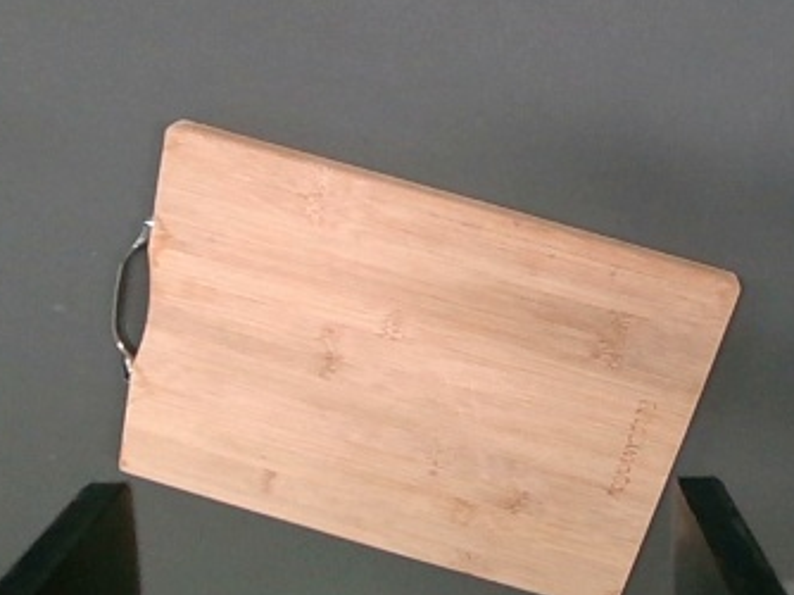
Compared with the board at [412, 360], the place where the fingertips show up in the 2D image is lower.
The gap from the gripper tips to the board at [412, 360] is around 37.8 cm.
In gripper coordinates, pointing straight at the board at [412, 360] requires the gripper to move down.
